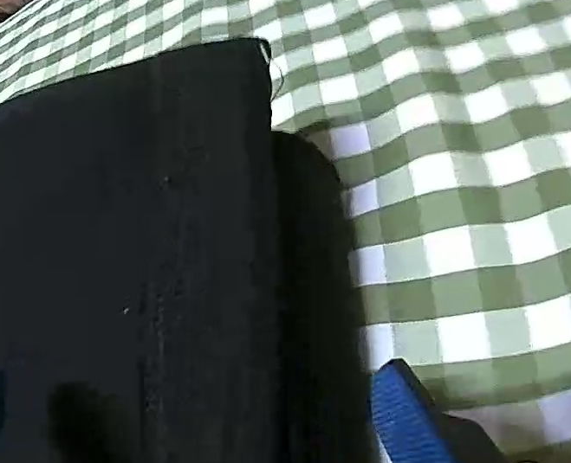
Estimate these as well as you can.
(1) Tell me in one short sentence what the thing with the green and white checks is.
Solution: It is a checked cloth, like a gingham tablecloth.
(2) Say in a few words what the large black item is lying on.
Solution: a green and white checked cloth
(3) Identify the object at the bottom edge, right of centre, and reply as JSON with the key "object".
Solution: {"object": "blue and black gripper fingertip"}
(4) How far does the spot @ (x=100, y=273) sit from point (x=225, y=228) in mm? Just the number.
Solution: 36
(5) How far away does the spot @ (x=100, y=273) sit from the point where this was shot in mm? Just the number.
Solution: 133
